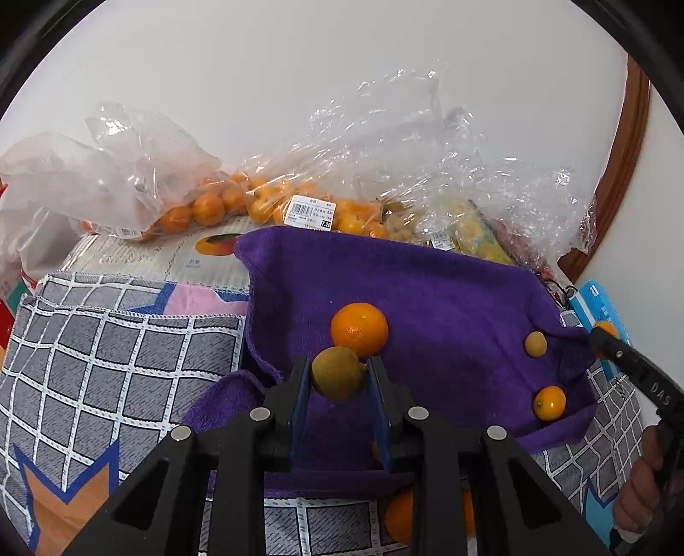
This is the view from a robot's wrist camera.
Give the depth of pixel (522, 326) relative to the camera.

Pixel (522, 326) sits about 0.255 m away.

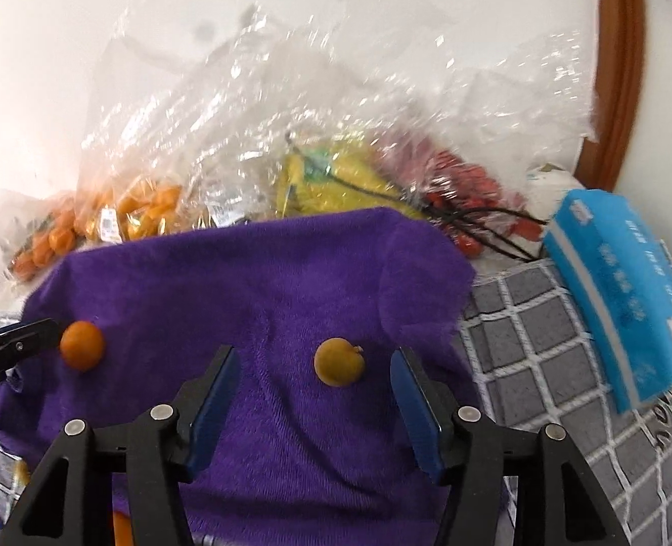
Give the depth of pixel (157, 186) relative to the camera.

Pixel (157, 186) sits about 0.284 m away.

